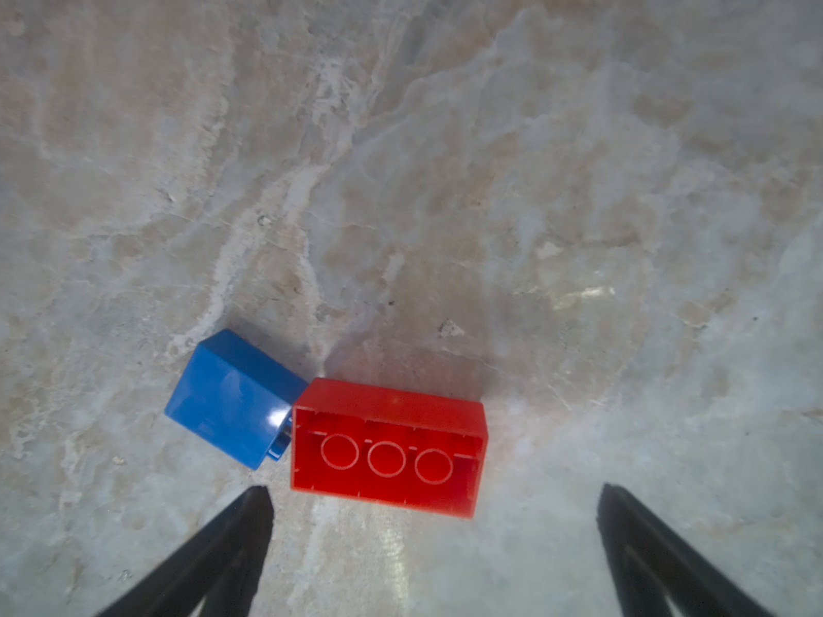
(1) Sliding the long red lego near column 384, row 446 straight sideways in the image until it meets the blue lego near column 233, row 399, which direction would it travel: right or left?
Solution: left
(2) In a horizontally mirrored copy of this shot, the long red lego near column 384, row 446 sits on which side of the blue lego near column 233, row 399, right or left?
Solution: left
